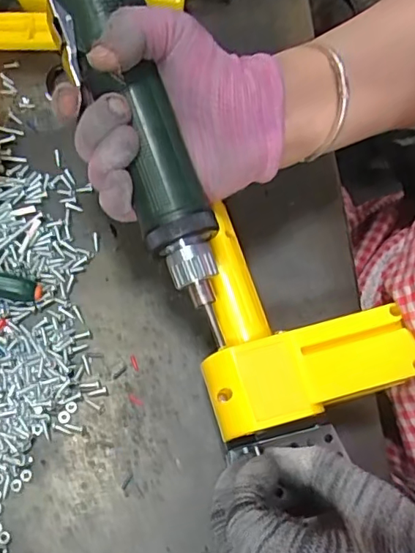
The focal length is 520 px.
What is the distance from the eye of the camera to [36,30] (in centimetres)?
44.0

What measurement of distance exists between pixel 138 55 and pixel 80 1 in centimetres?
5.2

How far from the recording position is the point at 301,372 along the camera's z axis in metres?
0.283

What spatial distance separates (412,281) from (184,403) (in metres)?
0.150

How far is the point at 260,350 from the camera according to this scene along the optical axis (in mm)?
284

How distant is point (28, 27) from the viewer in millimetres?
437

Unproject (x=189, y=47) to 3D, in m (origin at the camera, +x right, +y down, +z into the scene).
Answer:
(-0.012, -0.120, 0.294)

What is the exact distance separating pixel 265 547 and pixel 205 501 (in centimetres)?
9.9

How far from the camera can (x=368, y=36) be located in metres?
0.347

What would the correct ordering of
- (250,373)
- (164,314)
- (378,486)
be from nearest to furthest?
(378,486) < (250,373) < (164,314)

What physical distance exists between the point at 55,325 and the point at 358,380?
192mm

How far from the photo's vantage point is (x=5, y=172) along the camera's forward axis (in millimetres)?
395

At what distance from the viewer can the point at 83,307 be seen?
1.140 feet

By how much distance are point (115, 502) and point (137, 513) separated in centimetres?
1.5

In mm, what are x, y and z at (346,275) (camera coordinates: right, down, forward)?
(93, 3, 373)

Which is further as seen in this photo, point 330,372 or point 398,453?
point 398,453

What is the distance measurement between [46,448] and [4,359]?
0.065 m

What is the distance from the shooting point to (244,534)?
20.5 cm

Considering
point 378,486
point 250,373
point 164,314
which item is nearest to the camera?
point 378,486

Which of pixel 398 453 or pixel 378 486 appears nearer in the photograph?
pixel 378 486

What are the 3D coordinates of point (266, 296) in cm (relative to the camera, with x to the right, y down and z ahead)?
(3.8, 1.7, 36.0)

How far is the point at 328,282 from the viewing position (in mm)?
368
